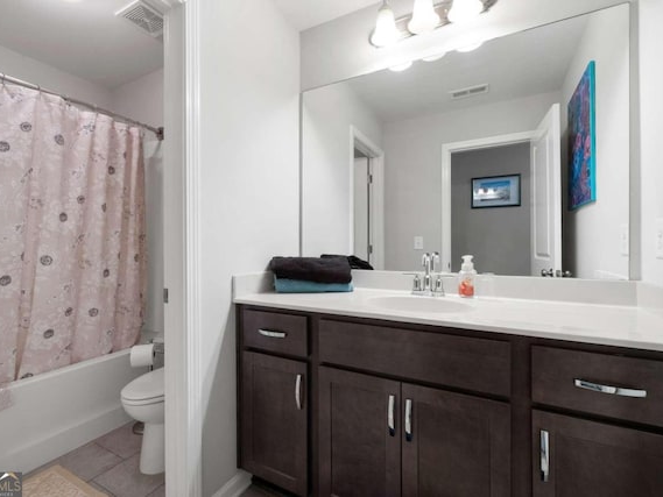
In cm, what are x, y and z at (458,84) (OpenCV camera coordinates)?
(62, -81, 156)

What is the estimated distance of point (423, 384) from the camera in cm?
100

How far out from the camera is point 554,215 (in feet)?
4.61

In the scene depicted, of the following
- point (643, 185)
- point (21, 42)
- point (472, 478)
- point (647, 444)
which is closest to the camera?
point (647, 444)

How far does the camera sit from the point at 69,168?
6.13 ft

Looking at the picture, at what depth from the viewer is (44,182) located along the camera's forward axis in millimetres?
1740

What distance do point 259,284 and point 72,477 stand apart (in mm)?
1277

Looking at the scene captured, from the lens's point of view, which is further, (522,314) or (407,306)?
(407,306)

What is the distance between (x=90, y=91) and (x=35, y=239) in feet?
4.97

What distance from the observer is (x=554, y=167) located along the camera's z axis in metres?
1.41

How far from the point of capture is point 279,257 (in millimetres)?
1547

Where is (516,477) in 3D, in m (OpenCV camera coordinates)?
(0.51, 0.64, 0.88)

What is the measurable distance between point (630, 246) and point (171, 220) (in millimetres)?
1736

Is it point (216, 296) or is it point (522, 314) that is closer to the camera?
point (522, 314)

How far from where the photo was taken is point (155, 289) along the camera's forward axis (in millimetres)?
2312

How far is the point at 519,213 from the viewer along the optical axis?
1469 mm

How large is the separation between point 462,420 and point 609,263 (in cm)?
88

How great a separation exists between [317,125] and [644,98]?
1.42m

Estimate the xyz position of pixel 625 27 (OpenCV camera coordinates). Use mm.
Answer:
(1103, -834, 1211)

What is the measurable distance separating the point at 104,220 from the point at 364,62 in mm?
1931

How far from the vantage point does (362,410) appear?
3.61 feet

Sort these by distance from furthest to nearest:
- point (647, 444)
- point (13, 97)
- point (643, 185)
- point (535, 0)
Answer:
point (13, 97) → point (535, 0) → point (643, 185) → point (647, 444)

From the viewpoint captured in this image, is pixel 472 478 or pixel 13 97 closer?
pixel 472 478
